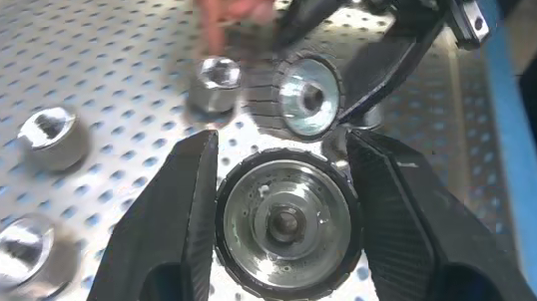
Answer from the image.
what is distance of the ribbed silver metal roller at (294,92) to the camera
14.4 cm, roughly.
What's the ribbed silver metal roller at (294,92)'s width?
Approximately 3.6 cm.
